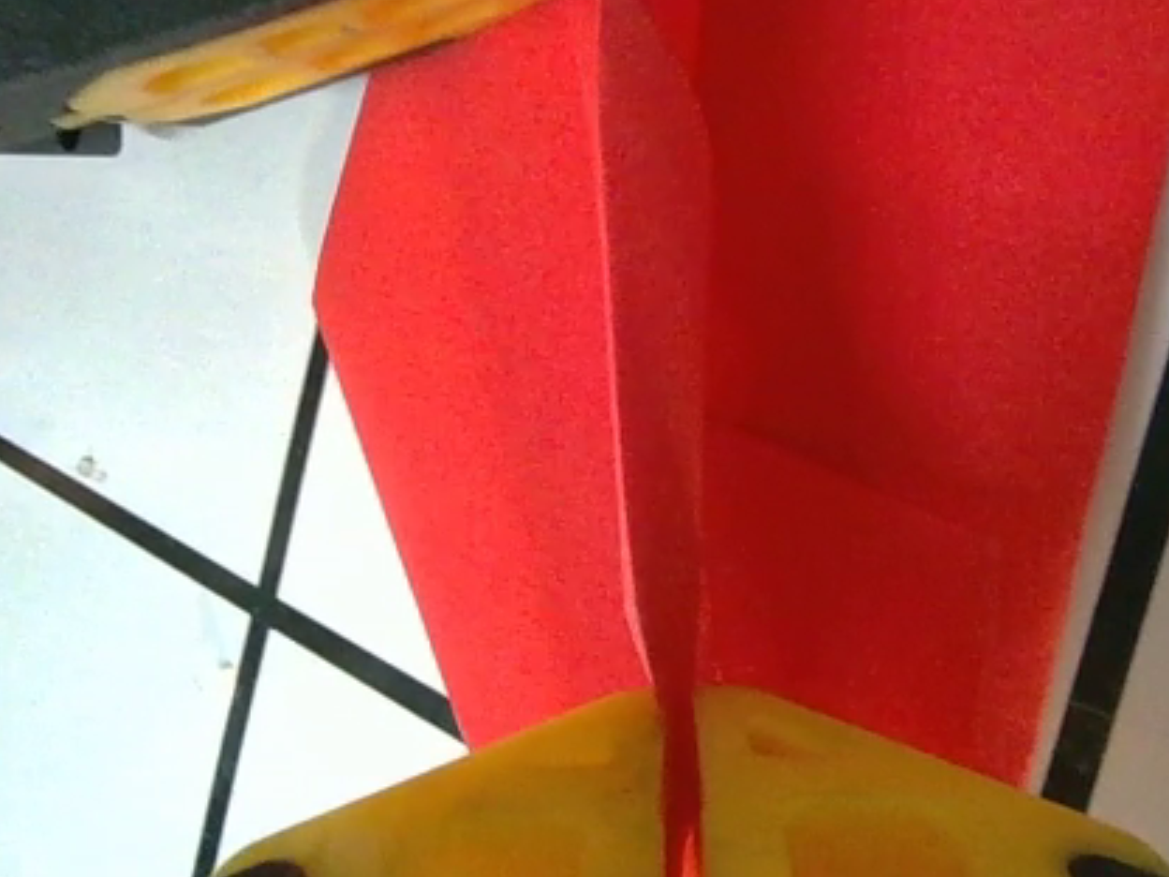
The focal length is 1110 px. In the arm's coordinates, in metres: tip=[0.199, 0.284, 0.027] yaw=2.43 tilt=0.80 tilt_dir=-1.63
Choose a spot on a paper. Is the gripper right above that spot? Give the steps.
Paper: at (937, 158)
Going straight down, the gripper lands at: (775, 711)
Offset right in the image ~ 0.020 m
Offset up in the image ~ 0.052 m
Image right, in the arm's axes = (cos(yaw), sin(yaw)) = (cos(2.43), sin(2.43)) = (-0.757, 0.653)
Image up, in the arm's axes = (-sin(yaw), cos(yaw)) = (-0.653, -0.757)
Move = offset right * image right + offset up * image up = 0.020 * (-0.757, 0.653) + 0.052 * (-0.653, -0.757) = (-0.049, -0.026) m
Target = tip + move = (0.199, 0.284) + (-0.049, -0.026) = (0.150, 0.258) m
Distance to move = sqrt((-0.049)**2 + (-0.026)**2) = 0.055 m
Lined up (within 0.02 m)? 0.055 >= 0.02, so no
